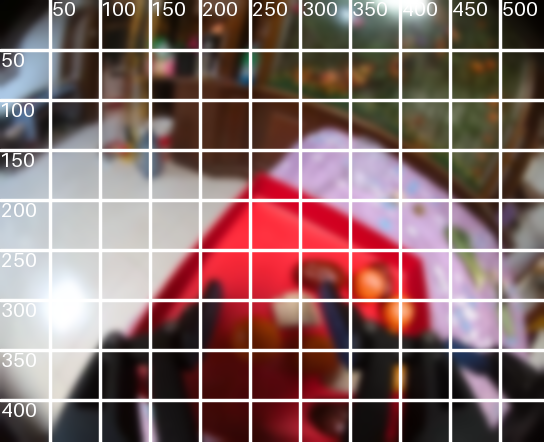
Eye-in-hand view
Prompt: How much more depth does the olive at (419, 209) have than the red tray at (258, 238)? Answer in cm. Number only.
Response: 15.9

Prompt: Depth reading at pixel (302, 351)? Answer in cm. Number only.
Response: 12.6

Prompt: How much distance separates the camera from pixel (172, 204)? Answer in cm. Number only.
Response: 127.0

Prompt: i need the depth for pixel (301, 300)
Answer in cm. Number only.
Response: 14.2

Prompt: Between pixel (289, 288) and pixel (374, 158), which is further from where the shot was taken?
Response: pixel (374, 158)

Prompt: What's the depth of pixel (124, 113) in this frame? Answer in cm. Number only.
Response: 142.4

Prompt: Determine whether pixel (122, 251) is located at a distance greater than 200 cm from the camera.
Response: nope

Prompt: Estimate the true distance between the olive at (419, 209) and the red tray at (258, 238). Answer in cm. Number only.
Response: 37.1

